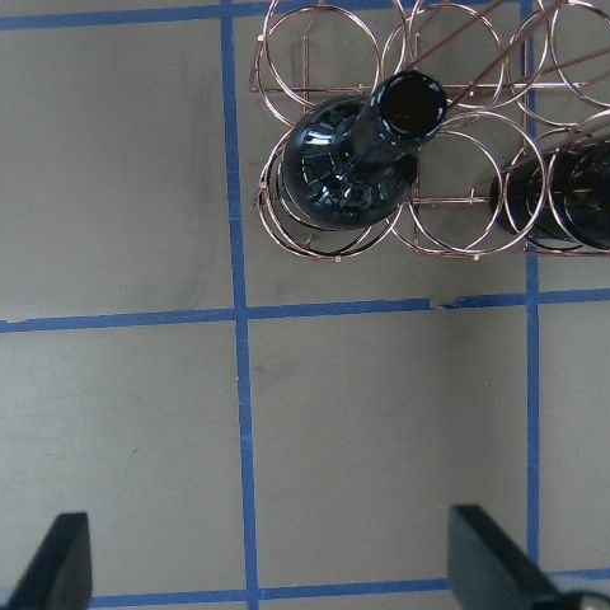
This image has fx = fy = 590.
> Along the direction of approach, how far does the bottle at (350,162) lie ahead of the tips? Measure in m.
approximately 0.128 m
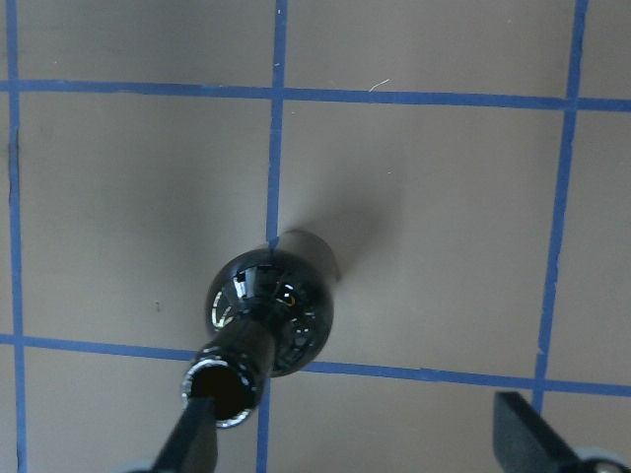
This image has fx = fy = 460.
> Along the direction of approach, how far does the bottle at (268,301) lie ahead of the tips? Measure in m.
approximately 0.075 m
